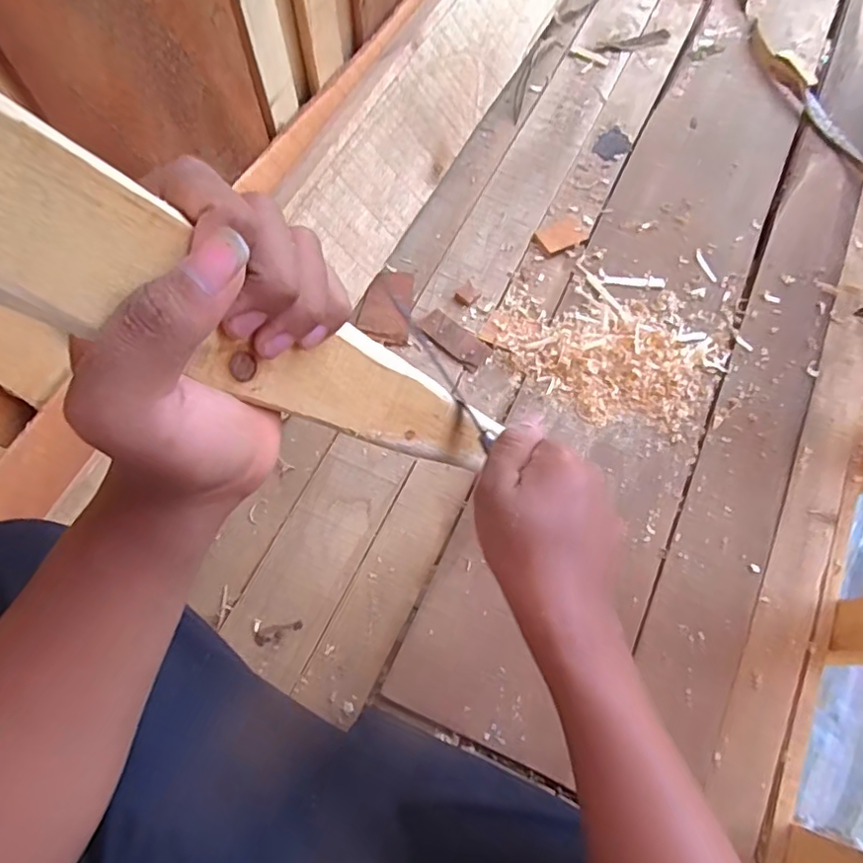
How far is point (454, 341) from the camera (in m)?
0.65
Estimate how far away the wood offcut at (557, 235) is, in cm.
71.3
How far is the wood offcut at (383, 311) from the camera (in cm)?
66.0
